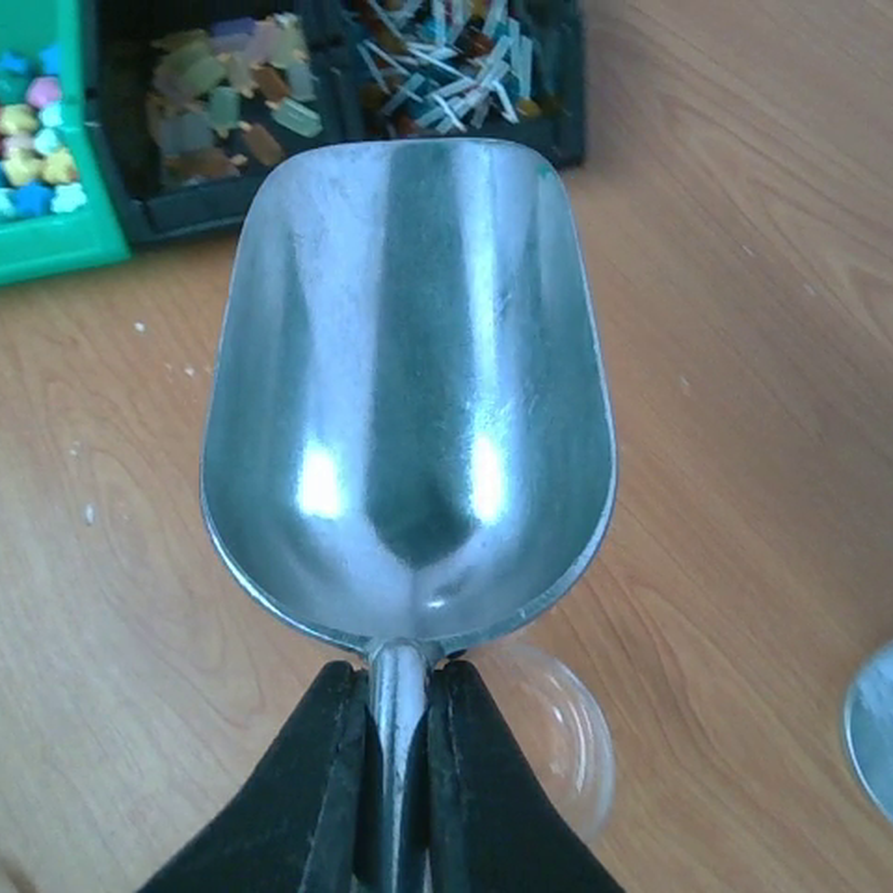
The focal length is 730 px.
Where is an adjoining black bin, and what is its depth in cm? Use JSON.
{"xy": [121, 28], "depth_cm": 40.2}
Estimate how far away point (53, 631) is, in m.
0.350
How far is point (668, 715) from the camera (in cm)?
31.7
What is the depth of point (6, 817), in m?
0.326
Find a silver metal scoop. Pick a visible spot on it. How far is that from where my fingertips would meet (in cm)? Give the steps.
Where the fingertips would meet: at (401, 703), depth ≈ 9.5 cm
Silver metal scoop: at (412, 441), depth ≈ 11.2 cm
Forward = object depth − fingertip depth = 11.2 − 9.5 = 1.7 cm
Right of the fingertips ≈ 0.2 cm
Down from the fingertips ≈ -3.4 cm
Distance = √(forward² + right² + down²) = √(1.7² + 0.2² + (-3.4)²) = 3.8 cm
